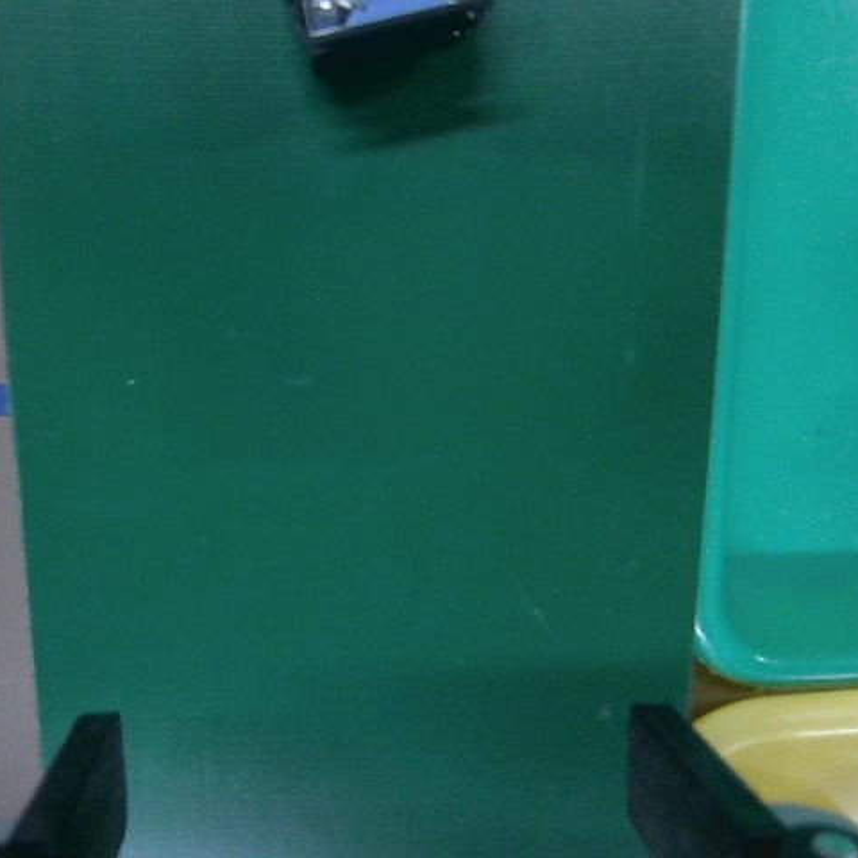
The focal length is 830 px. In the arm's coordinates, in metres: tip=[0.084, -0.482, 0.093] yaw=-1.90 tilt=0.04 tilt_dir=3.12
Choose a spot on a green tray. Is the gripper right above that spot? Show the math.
Green tray: at (789, 581)
Spot straight below the gripper: (359, 662)
Error right in the picture: about 0.135 m
Error up in the picture: about -0.006 m, after correcting for the viewing angle (in raw pixels, the point is above the landing spot)
Picture right, in the arm's axes = (cos(yaw), sin(yaw)) = (cos(-1.90), sin(-1.90)) = (-0.323, -0.946)
Picture up, in the arm's axes = (-sin(yaw), cos(yaw)) = (0.946, -0.323)
Move = error right * picture right + error up * picture up = 0.135 * (-0.323, -0.946) + (-0.006) * (0.946, -0.323) = (-0.049, -0.126) m
Goal = tip + move = (0.084, -0.482) + (-0.049, -0.126) = (0.035, -0.608) m
Length of the move = sqrt((-0.049)^2 + (-0.126)^2) = 0.135 m
Lined up (within 0.02 m)? 0.135 >= 0.02, so no
